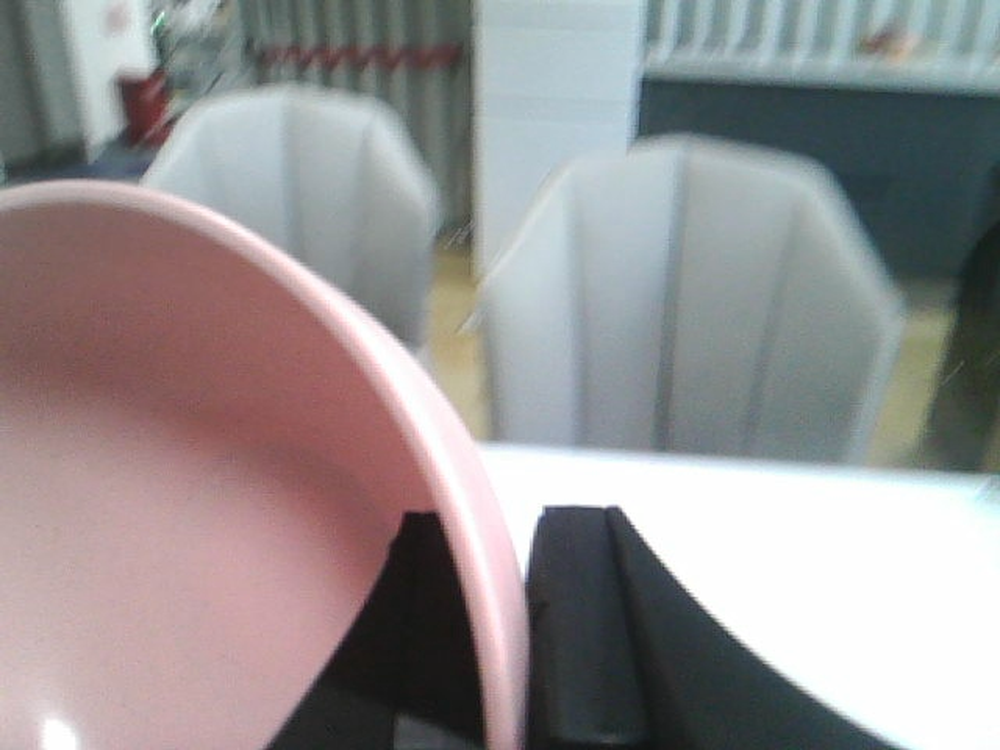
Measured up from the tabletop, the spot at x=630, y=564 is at 0.26 m.
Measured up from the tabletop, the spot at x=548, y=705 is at 0.26 m.
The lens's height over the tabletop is 0.32 m.
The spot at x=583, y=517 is 0.25 m above the tabletop.
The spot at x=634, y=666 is 0.26 m above the tabletop.
